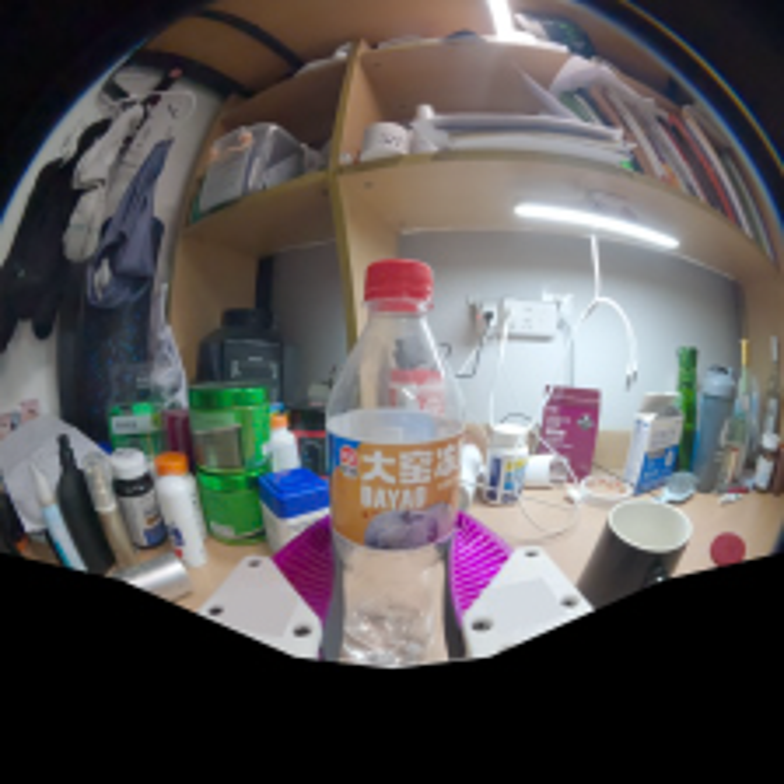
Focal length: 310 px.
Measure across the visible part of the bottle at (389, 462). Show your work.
Real size ≈ 4.3 cm
Endpoints: (330, 462), (460, 462)
Size in pixels = 460 − 330 = 130 px
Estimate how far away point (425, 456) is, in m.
0.091
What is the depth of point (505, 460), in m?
0.399
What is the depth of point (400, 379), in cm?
9.3
